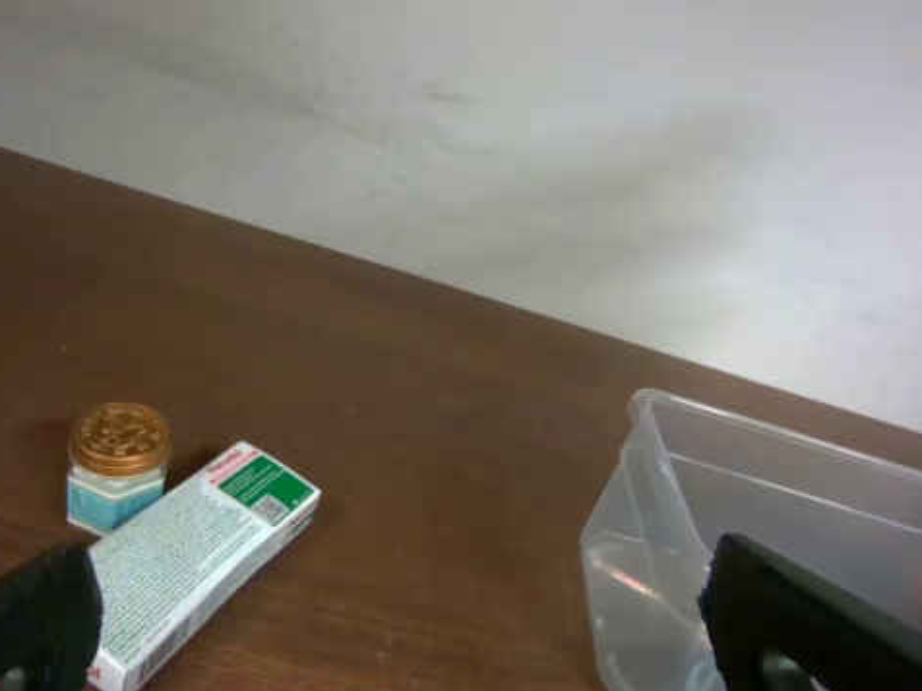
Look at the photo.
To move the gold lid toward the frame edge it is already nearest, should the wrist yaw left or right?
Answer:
Right.
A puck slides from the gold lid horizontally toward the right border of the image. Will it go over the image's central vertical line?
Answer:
Yes.
